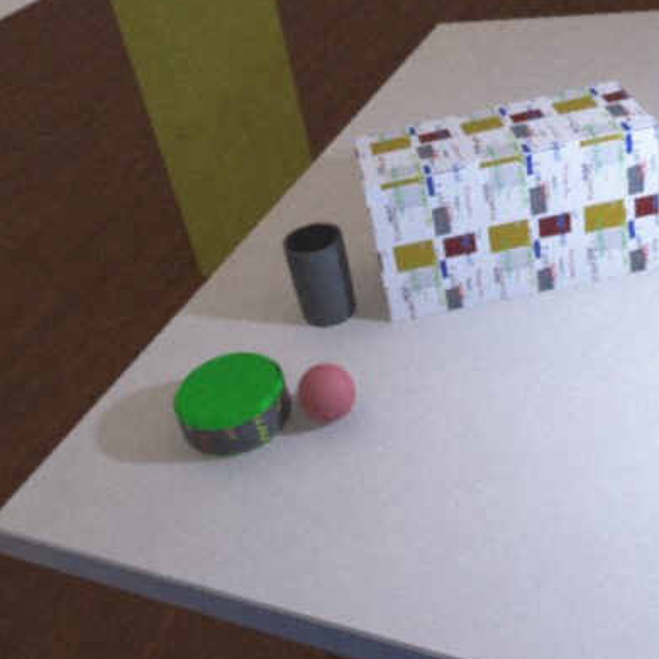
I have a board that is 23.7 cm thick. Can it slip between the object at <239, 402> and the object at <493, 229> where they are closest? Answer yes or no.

no

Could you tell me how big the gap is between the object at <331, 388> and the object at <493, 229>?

9.3 cm

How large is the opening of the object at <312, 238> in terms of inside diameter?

4.6 cm

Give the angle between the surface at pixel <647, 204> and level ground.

90 deg

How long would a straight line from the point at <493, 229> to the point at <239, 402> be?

24.1 cm

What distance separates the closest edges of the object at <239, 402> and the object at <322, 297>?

7.6 cm

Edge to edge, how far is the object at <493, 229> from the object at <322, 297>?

2.5 cm

